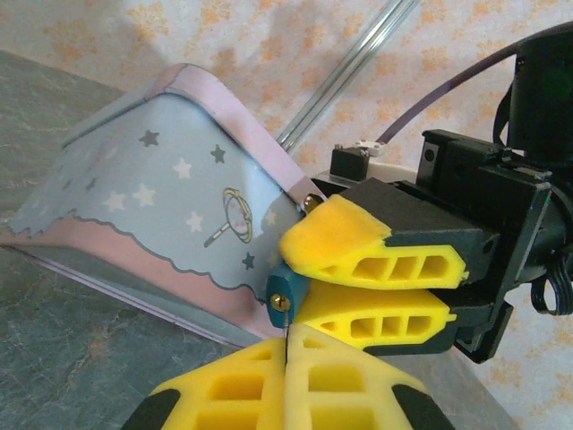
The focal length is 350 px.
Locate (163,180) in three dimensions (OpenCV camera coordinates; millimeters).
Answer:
(-39, -11, 114)

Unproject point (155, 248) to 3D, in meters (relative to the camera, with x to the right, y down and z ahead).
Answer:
(-0.040, 0.010, 0.110)

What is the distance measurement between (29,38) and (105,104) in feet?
0.310

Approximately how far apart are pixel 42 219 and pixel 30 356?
0.340 ft

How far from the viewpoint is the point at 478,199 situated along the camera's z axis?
0.145 m

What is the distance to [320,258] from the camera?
0.120 meters

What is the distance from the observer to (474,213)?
14.6 cm

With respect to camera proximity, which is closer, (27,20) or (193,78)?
(193,78)

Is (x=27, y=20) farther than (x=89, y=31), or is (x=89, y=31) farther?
(x=89, y=31)

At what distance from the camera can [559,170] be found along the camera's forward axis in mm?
177

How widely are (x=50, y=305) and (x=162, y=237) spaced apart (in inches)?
5.79

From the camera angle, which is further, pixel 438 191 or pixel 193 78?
pixel 438 191

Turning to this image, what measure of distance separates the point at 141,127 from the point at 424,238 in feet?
0.338

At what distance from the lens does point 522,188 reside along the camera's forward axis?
0.129 meters

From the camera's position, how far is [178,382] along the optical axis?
0.219 feet

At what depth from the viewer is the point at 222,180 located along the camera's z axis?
0.422ft

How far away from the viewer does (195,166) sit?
122 mm

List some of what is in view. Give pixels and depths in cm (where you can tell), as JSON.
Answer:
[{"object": "tiny teal padlock", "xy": [288, 288], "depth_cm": 12.3}, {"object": "key", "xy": [286, 324]}, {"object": "pale blue-and-pink tin", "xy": [152, 197], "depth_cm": 11.2}]
